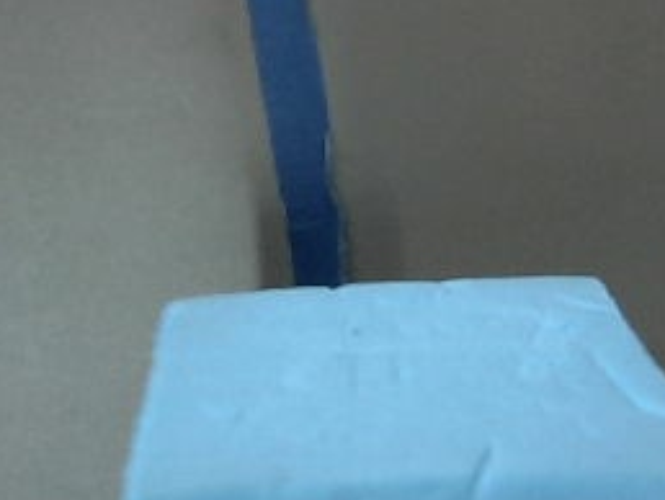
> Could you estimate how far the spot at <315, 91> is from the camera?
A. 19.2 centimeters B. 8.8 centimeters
A.
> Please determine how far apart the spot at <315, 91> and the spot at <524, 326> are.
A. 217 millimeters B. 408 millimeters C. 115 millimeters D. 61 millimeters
D.
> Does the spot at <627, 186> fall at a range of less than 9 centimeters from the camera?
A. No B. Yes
A.
